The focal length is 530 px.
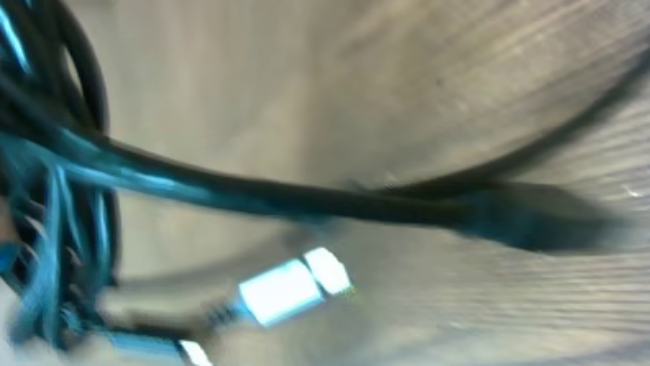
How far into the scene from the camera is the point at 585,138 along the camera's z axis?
17.6cm

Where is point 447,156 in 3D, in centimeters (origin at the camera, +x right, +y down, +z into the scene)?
(5.4, -1.1, 23.7)

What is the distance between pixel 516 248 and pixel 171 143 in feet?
1.896

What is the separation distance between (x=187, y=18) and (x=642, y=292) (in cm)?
49.9

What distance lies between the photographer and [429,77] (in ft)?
0.789

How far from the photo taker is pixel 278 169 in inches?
16.02

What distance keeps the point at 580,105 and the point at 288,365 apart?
356 millimetres

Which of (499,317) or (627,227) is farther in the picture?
(499,317)

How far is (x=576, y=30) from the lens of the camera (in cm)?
17.4

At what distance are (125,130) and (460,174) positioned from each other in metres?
0.815

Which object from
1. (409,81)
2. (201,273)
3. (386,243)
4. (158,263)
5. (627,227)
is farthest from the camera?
(158,263)

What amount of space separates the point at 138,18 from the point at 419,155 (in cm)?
63.6

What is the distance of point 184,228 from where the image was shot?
28.51 inches

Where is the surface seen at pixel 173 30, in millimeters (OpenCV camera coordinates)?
(-170, -171, 606)

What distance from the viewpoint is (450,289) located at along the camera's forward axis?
249 mm

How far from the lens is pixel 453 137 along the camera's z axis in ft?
0.761

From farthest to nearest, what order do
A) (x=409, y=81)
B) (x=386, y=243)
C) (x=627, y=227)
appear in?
(x=386, y=243) → (x=409, y=81) → (x=627, y=227)

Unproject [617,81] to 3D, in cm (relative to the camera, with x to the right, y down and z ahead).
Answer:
(9.0, -3.1, 16.4)

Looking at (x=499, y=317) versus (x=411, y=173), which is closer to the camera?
(x=499, y=317)

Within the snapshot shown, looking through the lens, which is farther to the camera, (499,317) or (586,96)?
(499,317)

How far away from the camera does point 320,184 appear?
1.150 ft

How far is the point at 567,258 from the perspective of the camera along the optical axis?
189mm

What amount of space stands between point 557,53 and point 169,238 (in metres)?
0.735
